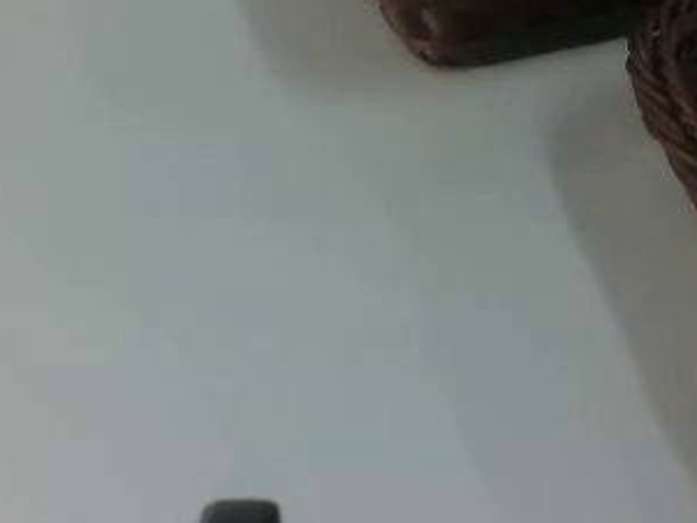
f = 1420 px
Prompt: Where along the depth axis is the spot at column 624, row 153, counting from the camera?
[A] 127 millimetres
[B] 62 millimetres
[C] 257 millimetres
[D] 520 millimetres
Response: [D] 520 millimetres

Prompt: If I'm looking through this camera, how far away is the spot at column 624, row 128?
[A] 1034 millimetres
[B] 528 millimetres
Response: [B] 528 millimetres

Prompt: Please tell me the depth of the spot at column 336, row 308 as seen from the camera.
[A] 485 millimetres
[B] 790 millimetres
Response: [A] 485 millimetres

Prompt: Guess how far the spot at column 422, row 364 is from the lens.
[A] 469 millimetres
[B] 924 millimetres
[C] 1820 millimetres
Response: [A] 469 millimetres

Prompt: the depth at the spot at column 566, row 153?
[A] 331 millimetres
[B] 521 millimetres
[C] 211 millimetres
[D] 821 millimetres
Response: [B] 521 millimetres

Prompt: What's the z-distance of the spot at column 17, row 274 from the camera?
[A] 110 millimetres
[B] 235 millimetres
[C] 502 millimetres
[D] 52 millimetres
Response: [C] 502 millimetres

